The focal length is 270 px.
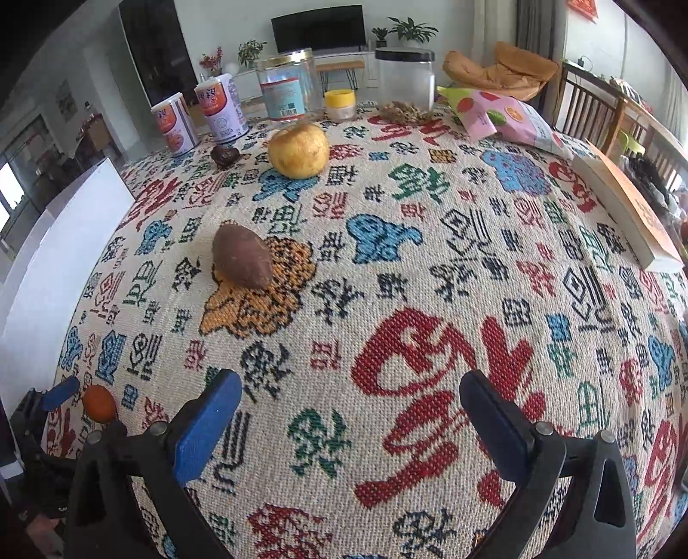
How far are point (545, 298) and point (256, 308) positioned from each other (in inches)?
8.35

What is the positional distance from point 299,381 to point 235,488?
0.264 feet

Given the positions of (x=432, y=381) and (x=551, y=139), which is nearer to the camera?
(x=432, y=381)

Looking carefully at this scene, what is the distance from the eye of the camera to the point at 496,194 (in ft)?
0.720

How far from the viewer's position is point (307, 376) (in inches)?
5.94

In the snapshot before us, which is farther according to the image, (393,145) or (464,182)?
(393,145)

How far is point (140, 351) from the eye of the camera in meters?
0.169

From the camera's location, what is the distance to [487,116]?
0.250m

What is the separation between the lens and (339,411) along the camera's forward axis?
0.137m

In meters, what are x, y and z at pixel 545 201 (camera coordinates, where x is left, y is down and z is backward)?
(-0.212, -0.101, -0.212)

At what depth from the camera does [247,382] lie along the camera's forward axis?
151 millimetres

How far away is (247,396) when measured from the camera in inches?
5.75

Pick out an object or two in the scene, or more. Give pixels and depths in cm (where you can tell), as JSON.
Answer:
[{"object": "yellow pear-like fruit", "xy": [299, 148], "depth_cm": 22.2}, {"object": "clear canister", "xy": [404, 78]}, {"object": "book", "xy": [628, 215]}, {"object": "small dark fruit", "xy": [226, 156], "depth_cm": 29.1}, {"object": "brown sweet potato", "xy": [242, 261], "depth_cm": 16.2}, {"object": "yellow-lidded pot", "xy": [340, 103], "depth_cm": 31.3}]

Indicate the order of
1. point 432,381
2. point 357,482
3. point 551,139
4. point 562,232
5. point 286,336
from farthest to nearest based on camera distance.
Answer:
point 551,139, point 562,232, point 286,336, point 432,381, point 357,482

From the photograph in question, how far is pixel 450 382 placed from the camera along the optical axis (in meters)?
0.139

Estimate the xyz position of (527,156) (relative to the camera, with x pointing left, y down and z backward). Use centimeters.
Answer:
(-24.4, -18.9, -26.2)

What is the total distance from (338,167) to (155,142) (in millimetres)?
555

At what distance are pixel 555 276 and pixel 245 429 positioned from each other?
0.247m
